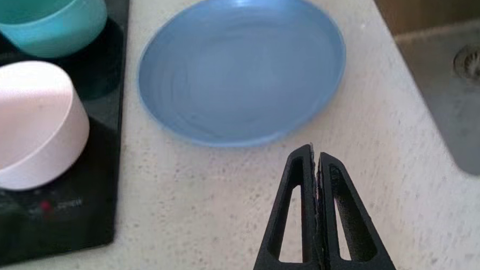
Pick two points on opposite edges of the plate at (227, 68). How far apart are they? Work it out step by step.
Real size ≈ 19.6 cm
Edges: (138, 68), (344, 68)
Size in pixels = 344 - 138 = 206 px
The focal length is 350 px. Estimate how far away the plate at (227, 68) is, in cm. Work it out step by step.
Distance from the camera = focal length · real size / size in pixels = 350 · 19.6 / 206 = 33.3 cm
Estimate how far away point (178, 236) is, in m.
0.278
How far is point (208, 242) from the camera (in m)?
0.273
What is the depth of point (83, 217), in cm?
28.7
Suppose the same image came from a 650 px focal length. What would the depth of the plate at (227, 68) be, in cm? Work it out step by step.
Distance from the camera = focal length · real size / size in pixels = 650 · 19.6 / 206 = 61.8 cm
